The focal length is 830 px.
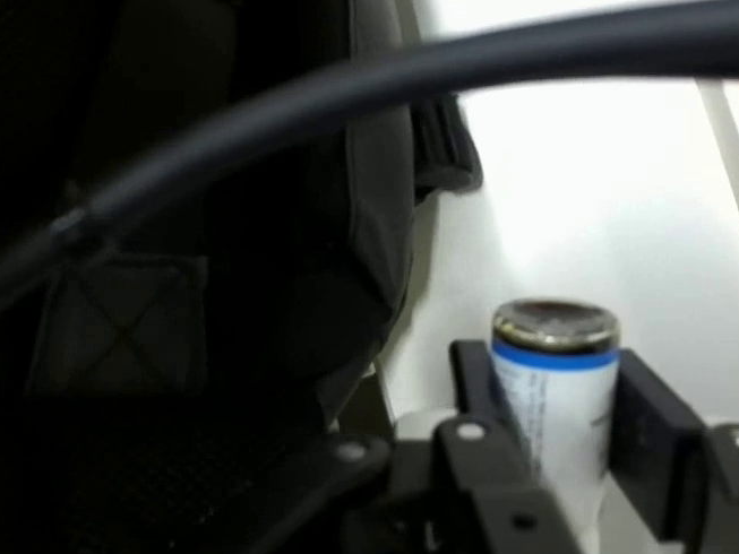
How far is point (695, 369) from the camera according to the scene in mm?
279

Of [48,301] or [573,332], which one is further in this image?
[48,301]

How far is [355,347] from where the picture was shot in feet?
0.788

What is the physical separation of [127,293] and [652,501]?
131mm

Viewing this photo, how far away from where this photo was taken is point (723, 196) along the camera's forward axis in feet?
0.919

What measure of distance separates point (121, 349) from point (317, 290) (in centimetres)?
5.5

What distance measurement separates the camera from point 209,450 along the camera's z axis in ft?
0.689

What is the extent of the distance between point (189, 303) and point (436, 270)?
0.109 m

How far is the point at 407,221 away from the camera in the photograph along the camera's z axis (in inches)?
10.00

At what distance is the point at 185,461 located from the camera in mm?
205

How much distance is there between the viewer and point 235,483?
0.681ft

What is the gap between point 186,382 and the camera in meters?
0.215

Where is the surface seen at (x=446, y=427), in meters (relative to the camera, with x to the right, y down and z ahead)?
(0.012, 0.024, 0.128)

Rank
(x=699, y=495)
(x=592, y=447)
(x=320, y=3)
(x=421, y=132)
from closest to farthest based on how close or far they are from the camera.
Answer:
1. (x=699, y=495)
2. (x=592, y=447)
3. (x=320, y=3)
4. (x=421, y=132)

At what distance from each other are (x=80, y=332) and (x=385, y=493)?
0.361 ft

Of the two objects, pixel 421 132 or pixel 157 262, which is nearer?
pixel 157 262

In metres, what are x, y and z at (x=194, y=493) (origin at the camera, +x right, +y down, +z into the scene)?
(-0.042, 0.052, 0.199)
